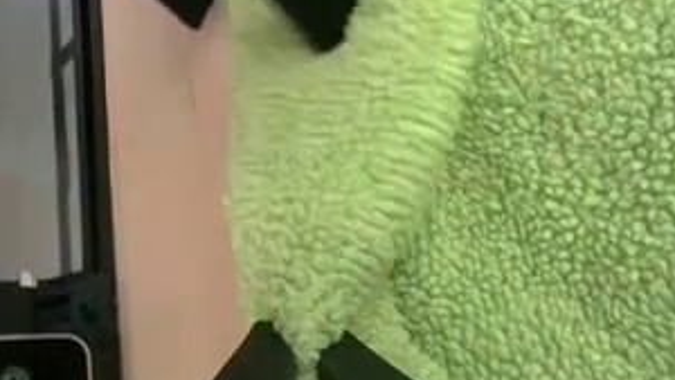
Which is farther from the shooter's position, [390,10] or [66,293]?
[66,293]

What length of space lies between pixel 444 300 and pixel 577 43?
0.122ft

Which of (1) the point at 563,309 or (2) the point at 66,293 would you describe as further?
(2) the point at 66,293

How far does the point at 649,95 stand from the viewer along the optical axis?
9.1cm

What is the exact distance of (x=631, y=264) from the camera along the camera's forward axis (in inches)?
3.52

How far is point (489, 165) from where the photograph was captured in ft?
0.34

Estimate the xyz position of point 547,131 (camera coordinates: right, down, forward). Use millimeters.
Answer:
(27, -7, 99)

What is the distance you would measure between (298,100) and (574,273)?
0.05 meters

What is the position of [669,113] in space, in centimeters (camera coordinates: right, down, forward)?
(3.7, -0.9, 8.9)

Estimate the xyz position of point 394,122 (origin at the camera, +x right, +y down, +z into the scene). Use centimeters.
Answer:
(0.8, -1.0, 10.8)

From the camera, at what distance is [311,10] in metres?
0.12

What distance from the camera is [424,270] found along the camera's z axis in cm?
10.5

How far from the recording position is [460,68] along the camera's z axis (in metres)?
0.11

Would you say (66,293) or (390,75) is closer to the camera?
(390,75)

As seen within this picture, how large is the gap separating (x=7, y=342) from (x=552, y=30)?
144 millimetres

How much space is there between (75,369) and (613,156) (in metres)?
0.14

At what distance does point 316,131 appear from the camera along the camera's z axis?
0.370ft

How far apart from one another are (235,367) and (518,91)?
5.3cm

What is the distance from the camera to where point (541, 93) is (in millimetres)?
101

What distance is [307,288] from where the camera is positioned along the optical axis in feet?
0.33

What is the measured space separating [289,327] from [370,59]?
1.68 inches
